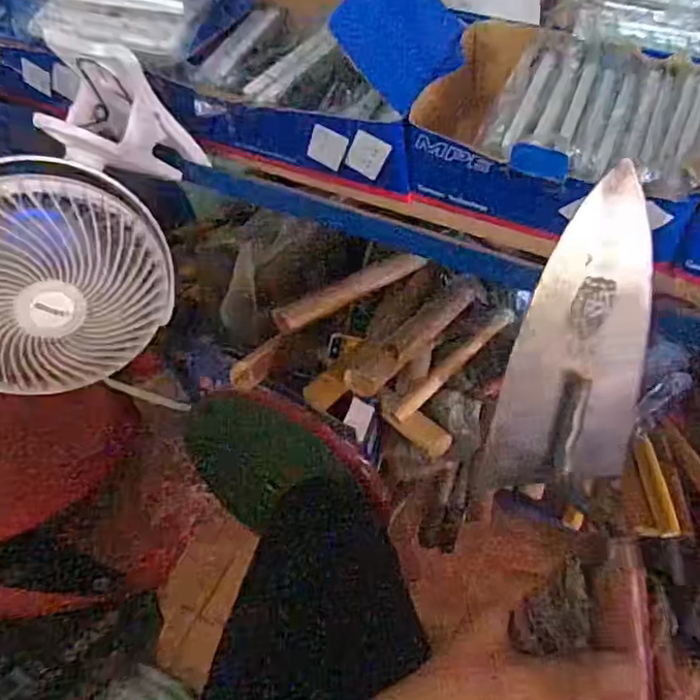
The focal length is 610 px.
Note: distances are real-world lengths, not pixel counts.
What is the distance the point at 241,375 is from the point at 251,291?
147 millimetres

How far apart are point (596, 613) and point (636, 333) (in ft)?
0.456

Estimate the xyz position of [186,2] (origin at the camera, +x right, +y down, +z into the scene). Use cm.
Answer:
(-13.6, -29.4, 51.6)

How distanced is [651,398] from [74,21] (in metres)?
0.809

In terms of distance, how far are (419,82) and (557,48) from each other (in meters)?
0.126

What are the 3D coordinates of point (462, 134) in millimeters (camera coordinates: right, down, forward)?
(106, -203, 551)

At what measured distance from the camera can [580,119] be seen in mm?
429

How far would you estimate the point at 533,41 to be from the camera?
47.8 centimetres

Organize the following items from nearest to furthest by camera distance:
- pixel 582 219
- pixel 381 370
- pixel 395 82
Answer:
pixel 582 219 < pixel 395 82 < pixel 381 370

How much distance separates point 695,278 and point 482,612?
286mm

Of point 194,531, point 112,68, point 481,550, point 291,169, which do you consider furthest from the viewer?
point 194,531

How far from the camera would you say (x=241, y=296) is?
90.4cm

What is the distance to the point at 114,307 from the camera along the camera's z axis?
51.4 centimetres

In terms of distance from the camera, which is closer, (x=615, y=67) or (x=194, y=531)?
(x=615, y=67)

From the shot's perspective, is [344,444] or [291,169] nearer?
[291,169]

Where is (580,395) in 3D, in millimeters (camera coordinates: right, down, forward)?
(118, 23, 300)

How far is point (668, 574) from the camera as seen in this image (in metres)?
0.803

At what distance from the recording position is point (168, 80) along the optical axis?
1.654 feet

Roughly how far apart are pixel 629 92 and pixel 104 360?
47.6 cm

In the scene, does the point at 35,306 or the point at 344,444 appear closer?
the point at 35,306

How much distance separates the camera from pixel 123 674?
1.042 m

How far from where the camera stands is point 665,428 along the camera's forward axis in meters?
0.825

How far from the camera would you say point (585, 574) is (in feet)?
0.914
